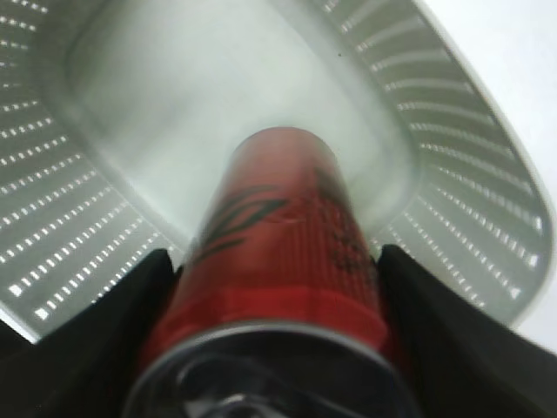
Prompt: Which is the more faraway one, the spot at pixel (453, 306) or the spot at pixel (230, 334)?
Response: The spot at pixel (453, 306) is deeper.

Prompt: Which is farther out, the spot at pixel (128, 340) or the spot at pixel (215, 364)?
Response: Probably the spot at pixel (128, 340).

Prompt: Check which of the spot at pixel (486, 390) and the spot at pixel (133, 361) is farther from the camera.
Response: The spot at pixel (133, 361) is farther.

